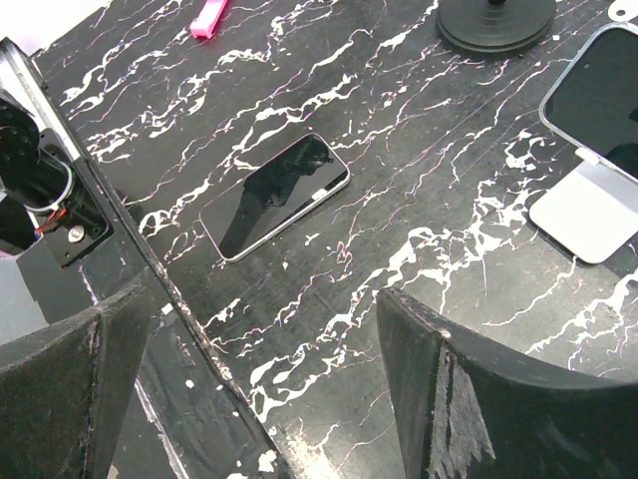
jaw tips to the small white stand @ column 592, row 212 forward along the approach axis (centimetres): 15.4
remaining stroke from the gripper tips to the phone @ column 260, row 205 (centimetres): 22.0
